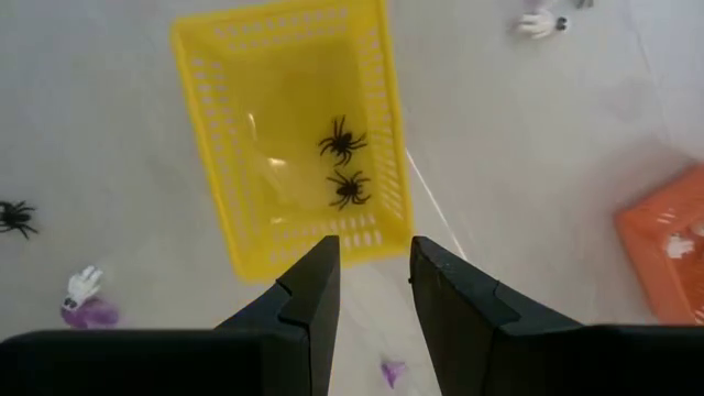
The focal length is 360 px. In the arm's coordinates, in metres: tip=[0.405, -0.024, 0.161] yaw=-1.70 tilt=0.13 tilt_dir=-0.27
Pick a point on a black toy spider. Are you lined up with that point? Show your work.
Black toy spider: pixel (341, 143)
Going straight down, the gripper lands at: (360, 173)
Error right in the image ≈ -0.014 m
Error up in the image ≈ 0.021 m
Image right, in the arm's axes = (cos(yaw), sin(yaw)) = (cos(-1.70), sin(-1.70)) = (-0.129, -0.992)
Image up, in the arm's axes = (-sin(yaw), cos(yaw)) = (0.992, -0.129)
Move = error right × image right + error up × image up = -0.014 × (-0.129, -0.992) + 0.021 × (0.992, -0.129) = (0.023, 0.011) m
Goal = tip + move = (0.405, -0.024) + (0.023, 0.011) = (0.428, -0.013) m
Distance to move = √(0.023² + 0.011²) = 0.025 m
Lined up (within 0.02 m)? 0.025 ≥ 0.02, so no
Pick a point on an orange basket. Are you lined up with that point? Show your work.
Orange basket: pixel (663, 218)
Going straight down, the gripper lands at: (360, 173)
Error right in the image ≈ 0.227 m
Error up in the image ≈ -0.032 m
Image right, in the arm's axes = (cos(yaw), sin(yaw)) = (cos(-1.70), sin(-1.70)) = (-0.129, -0.992)
Image up, in the arm's axes = (-sin(yaw), cos(yaw)) = (0.992, -0.129)
Move = error right × image right + error up × image up = 0.227 × (-0.129, -0.992) + (-0.032) × (0.992, -0.129) = (-0.061, -0.221) m
Goal = tip + move = (0.405, -0.024) + (-0.061, -0.221) = (0.344, -0.245) m
Distance to move = √((-0.061)² + (-0.221)²) = 0.229 m
Lined up (within 0.02 m)? 0.229 ≥ 0.02, so no
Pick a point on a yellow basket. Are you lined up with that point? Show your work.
Yellow basket: pixel (287, 62)
Going straight down, the gripper lands at: (360, 173)
Error right in the image ≈ -0.049 m
Error up in the image ≈ 0.075 m
Image right, in the arm's axes = (cos(yaw), sin(yaw)) = (cos(-1.70), sin(-1.70)) = (-0.129, -0.992)
Image up, in the arm's axes = (-sin(yaw), cos(yaw)) = (0.992, -0.129)
Move = error right × image right + error up × image up = -0.049 × (-0.129, -0.992) + 0.075 × (0.992, -0.129) = (0.081, 0.039) m
Goal = tip + move = (0.405, -0.024) + (0.081, 0.039) = (0.486, 0.015) m
Distance to move = √(0.081² + 0.039²) = 0.090 m
Lined up (within 0.02 m)? 0.090 ≥ 0.02, so no
